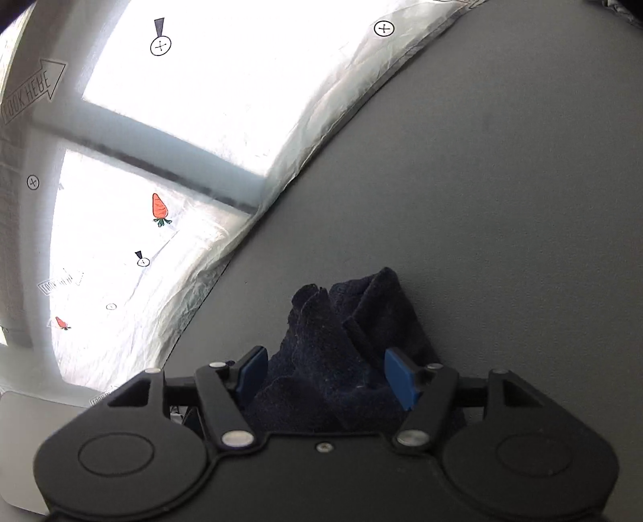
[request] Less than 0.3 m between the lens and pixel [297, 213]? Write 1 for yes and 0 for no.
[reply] 0
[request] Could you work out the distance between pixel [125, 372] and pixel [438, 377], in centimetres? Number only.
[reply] 95.6
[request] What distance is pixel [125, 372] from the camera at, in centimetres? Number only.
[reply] 73.2
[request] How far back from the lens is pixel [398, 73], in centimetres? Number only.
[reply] 35.1
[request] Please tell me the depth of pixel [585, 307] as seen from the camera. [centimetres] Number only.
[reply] 14.9
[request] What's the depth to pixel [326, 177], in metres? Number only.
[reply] 0.409
